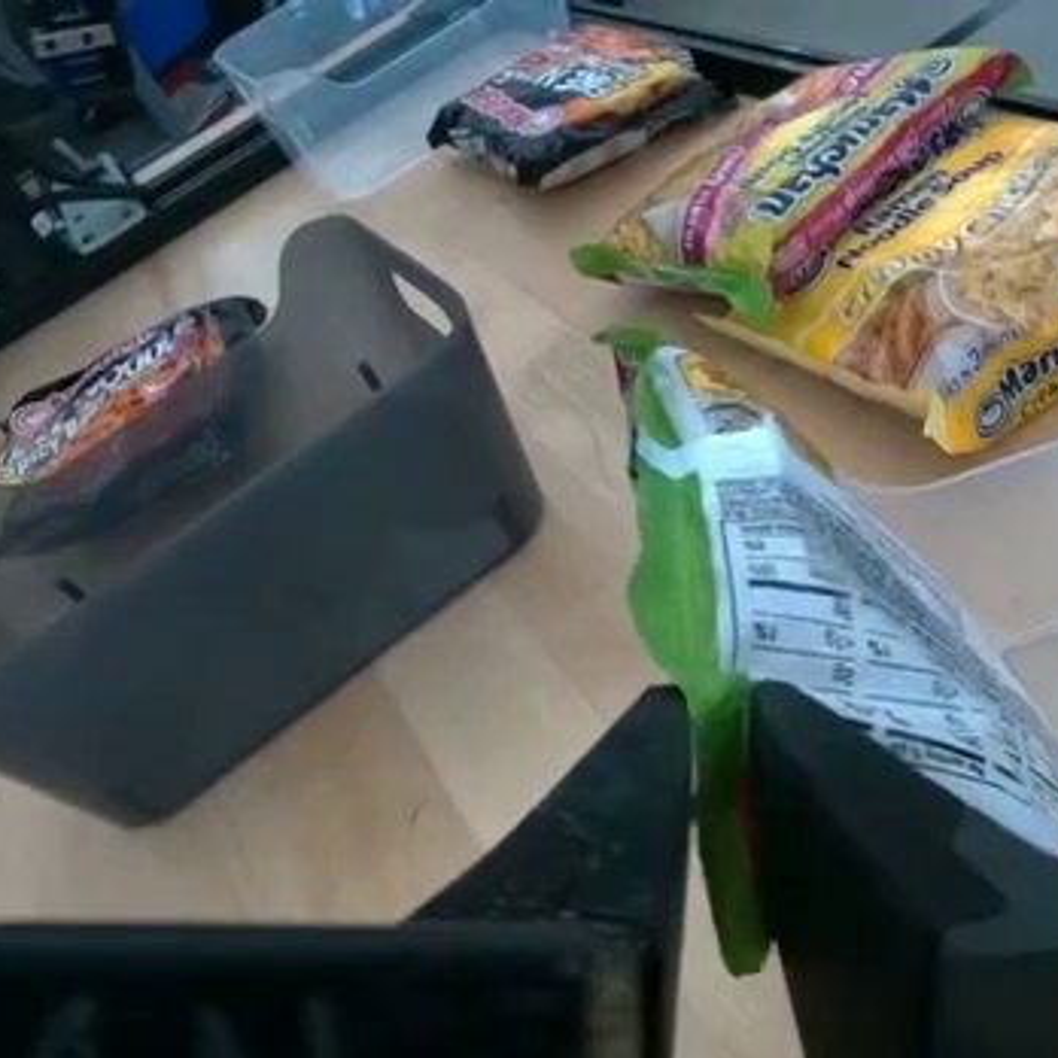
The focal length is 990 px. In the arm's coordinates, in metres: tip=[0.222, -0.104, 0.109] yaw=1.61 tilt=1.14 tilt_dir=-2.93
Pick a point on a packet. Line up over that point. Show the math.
Packet: at (874, 655)
Where the gripper would land: (896, 1051)
Error right in the picture: about 0.018 m, ignoring height (the point only appears left of the landing spot because of the viewpoint)
Error up in the picture: about 0.006 m
Picture right, in the arm's axes = (cos(yaw), sin(yaw)) = (cos(1.61), sin(1.61)) = (-0.039, 0.999)
Picture up, in the arm's axes = (-sin(yaw), cos(yaw)) = (-0.999, -0.039)
Move = error right * picture right + error up * picture up = 0.018 * (-0.039, 0.999) + 0.006 * (-0.999, -0.039) = (-0.007, 0.018) m
Target = tip + move = (0.222, -0.104) + (-0.007, 0.018) = (0.215, -0.086) m
Length of the move = sqrt((-0.007)^2 + 0.018^2) = 0.019 m
Lined up to begin with (within 0.02 m)? 0.019 < 0.02, so yes
